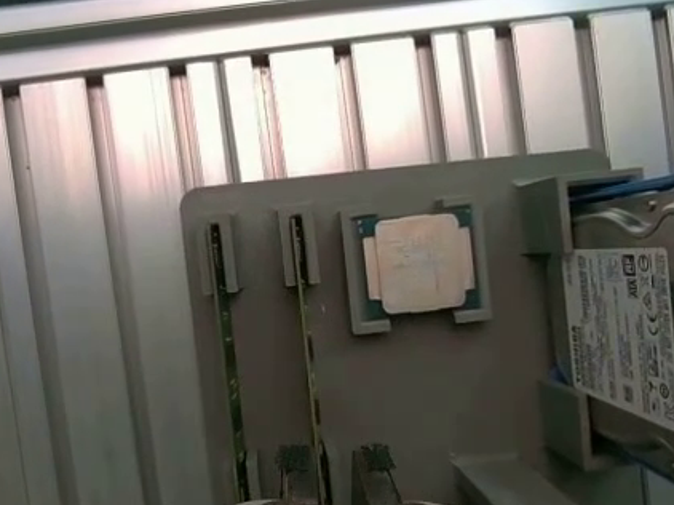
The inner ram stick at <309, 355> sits 0.29 meters from the camera.
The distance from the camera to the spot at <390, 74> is 0.31 meters.
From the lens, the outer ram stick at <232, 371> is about 0.28 meters away.
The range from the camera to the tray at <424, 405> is 0.30 meters.
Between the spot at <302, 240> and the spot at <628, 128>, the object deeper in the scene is the spot at <628, 128>.
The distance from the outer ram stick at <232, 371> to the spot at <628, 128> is 0.23 meters.
